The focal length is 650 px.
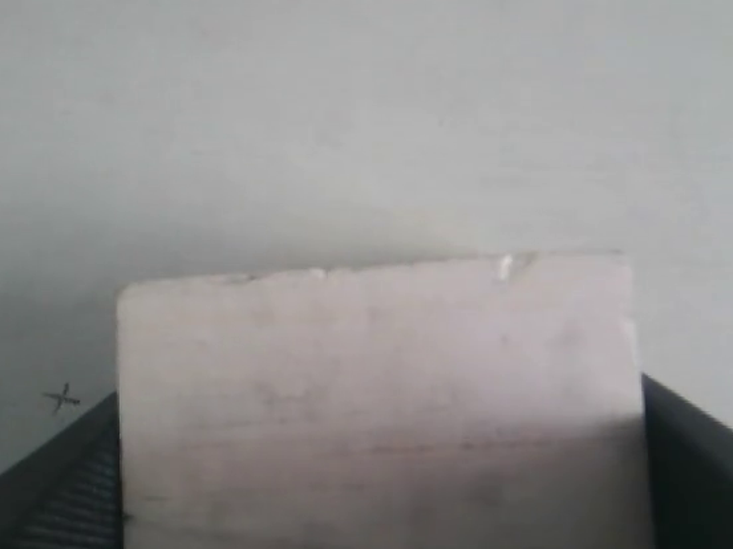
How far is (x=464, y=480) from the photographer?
3.72 inches

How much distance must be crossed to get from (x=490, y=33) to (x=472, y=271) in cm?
11.6

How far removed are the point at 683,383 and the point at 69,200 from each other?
7.11 inches

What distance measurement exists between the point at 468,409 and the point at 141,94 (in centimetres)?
14.4

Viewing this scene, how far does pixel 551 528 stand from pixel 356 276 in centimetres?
4.5

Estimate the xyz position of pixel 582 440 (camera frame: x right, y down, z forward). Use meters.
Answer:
(0.031, 0.024, 0.095)

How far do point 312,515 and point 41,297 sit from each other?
13.1 centimetres

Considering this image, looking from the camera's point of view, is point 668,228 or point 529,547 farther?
point 668,228

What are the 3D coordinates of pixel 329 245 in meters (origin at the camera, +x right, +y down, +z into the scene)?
(-0.010, -0.008, 0.187)

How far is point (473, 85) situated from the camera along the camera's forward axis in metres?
0.187

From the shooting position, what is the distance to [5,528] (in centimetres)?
7.5

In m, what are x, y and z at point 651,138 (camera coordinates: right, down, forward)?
(0.081, -0.039, 0.185)

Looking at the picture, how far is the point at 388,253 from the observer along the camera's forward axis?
0.187 m

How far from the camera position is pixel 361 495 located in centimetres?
9.5

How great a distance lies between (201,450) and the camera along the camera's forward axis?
0.315 ft

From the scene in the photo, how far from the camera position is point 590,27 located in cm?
18.6

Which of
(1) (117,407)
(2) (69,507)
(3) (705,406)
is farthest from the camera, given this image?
(3) (705,406)

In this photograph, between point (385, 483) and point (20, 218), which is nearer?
point (385, 483)

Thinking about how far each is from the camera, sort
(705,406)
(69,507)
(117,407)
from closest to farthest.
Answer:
1. (69,507)
2. (117,407)
3. (705,406)

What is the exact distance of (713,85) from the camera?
18.4 centimetres

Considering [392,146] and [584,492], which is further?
[392,146]

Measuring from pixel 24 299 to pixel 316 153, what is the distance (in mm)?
94

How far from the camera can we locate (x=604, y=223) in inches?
7.26
